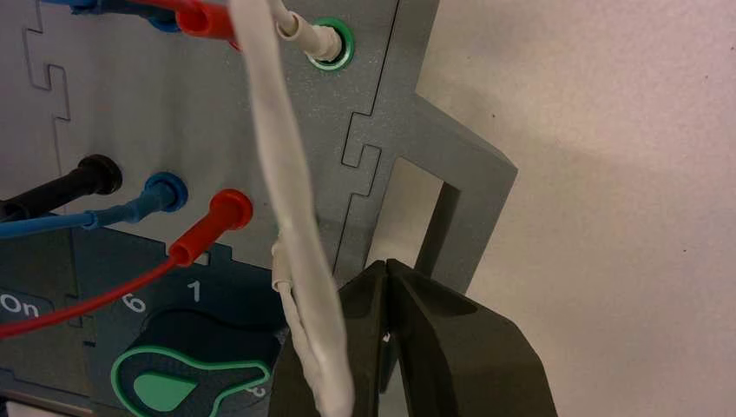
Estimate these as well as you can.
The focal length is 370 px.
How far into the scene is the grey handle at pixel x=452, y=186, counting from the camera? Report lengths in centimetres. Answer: 11.6 cm
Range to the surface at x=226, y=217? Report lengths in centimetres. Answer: 11.5 cm
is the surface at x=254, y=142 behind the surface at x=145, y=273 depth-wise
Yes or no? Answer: No
